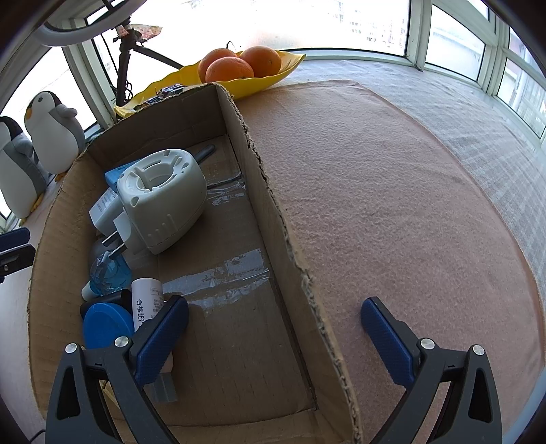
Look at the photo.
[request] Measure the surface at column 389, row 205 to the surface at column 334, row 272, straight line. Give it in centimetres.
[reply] 7.1
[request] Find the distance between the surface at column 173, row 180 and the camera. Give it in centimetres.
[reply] 10.4
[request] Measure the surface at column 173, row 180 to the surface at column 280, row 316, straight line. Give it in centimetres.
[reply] 9.4
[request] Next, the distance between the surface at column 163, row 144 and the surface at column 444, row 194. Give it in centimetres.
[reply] 28.0
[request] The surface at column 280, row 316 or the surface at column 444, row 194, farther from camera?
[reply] surface at column 444, row 194
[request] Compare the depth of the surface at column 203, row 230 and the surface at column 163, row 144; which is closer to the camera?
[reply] surface at column 203, row 230
